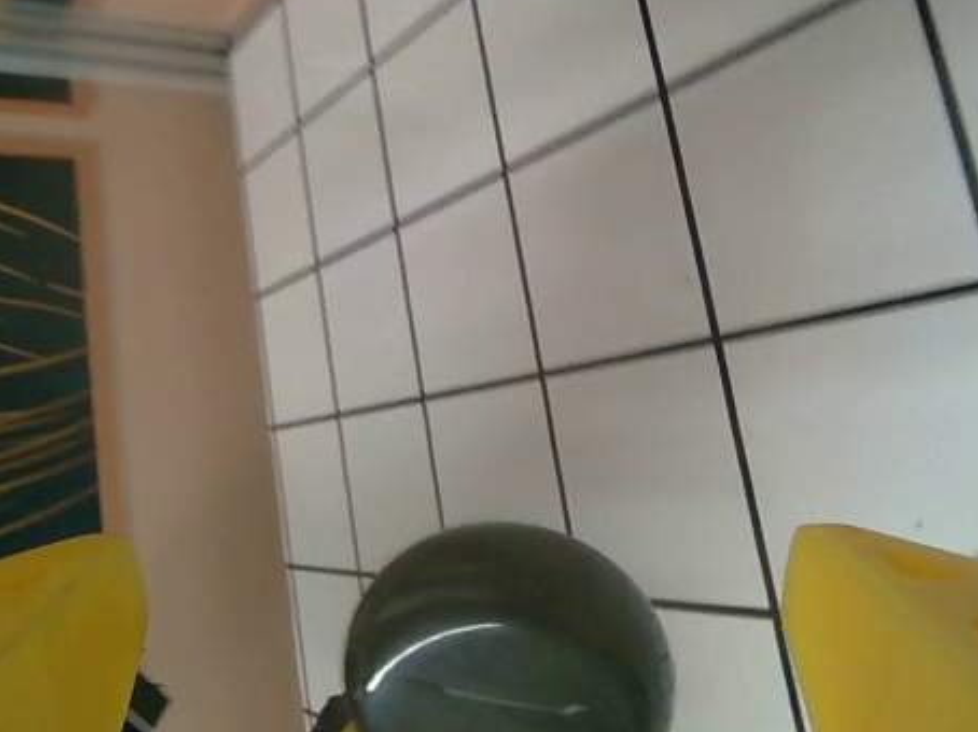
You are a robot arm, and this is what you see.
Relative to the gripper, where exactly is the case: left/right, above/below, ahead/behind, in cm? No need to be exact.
right: 1cm / down: 3cm / forward: 1cm

